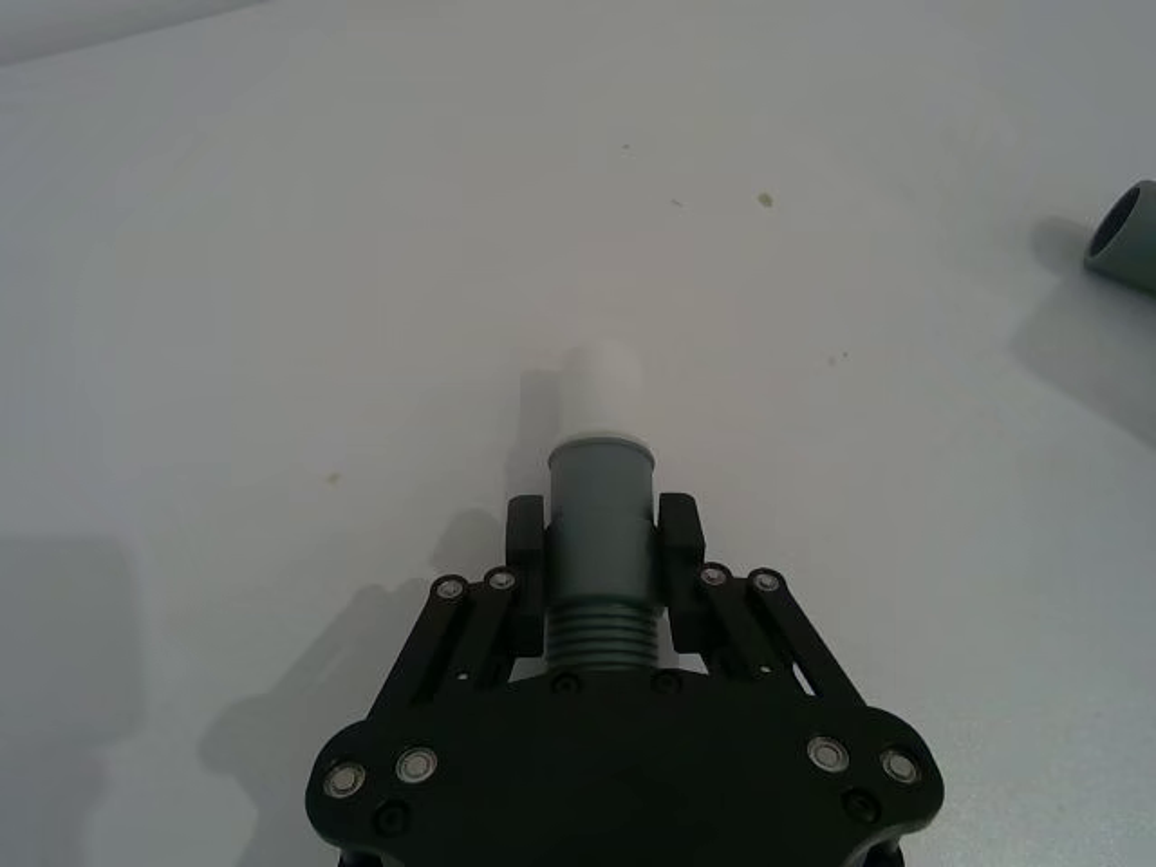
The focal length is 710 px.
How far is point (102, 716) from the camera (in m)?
0.115
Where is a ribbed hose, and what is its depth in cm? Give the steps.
Position in the image: (591, 633)
Edges: (548, 634), (656, 634)
Apparent span = 656 - 548 = 108 px
Physical span ≈ 2.2 cm
Depth = focal length × physical span / apparent span = 710 × 2.2 / 108 = 14.5 cm
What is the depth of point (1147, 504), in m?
0.180
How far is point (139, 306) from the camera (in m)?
0.148
